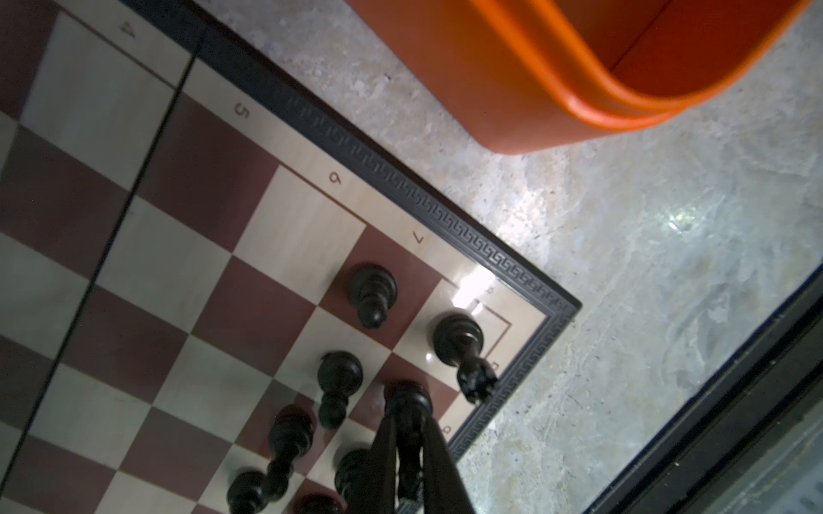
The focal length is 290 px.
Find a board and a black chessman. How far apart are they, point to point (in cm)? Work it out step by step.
Board: at (198, 200), depth: about 8.8 cm
Black chessman: at (458, 334), depth: about 9.6 cm
Offset across the image: about 9.0 cm
Depth offset = 9.6 - 8.8 = 0.8 cm
Distance = sqrt(offset across the image^2 + depth offset^2) = sqrt(9.0^2 + 0.8^2) = 9.0 cm
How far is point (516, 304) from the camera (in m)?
0.105
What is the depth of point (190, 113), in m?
0.082
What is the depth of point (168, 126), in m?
0.083
